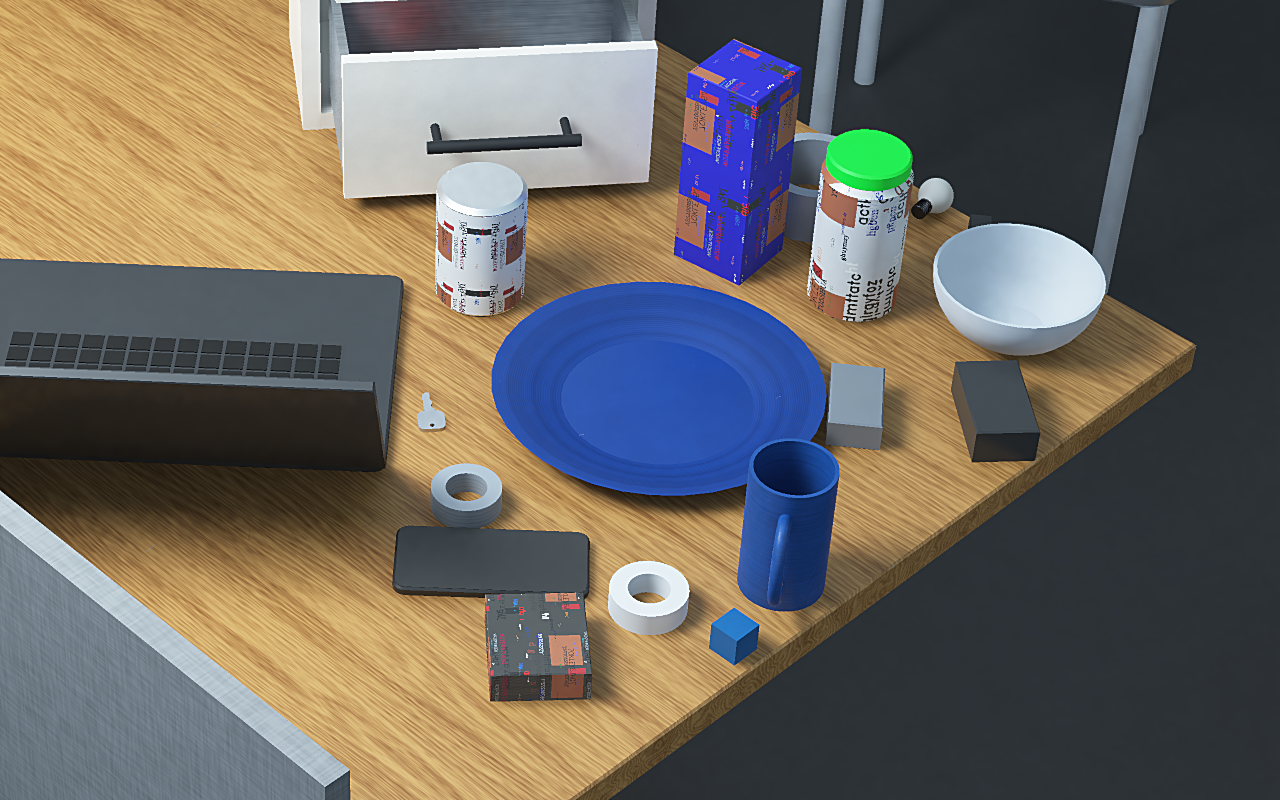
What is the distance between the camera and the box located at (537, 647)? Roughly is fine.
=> 2.1 m
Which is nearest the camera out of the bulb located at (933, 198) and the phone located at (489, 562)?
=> the phone
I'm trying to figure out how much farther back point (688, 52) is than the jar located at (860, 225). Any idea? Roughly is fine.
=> 1.7 m
